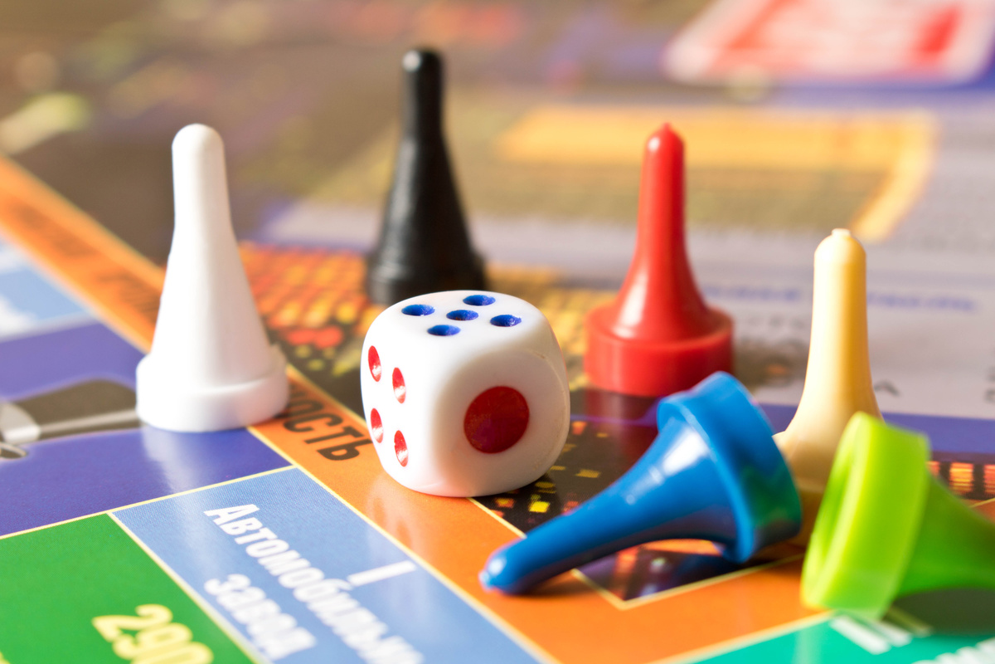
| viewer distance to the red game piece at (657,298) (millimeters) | 150 |
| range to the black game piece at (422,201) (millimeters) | 170 |
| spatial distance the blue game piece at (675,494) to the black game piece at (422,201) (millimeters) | 60 |
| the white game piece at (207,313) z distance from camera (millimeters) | 143 |
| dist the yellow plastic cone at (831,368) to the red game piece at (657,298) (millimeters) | 26 |
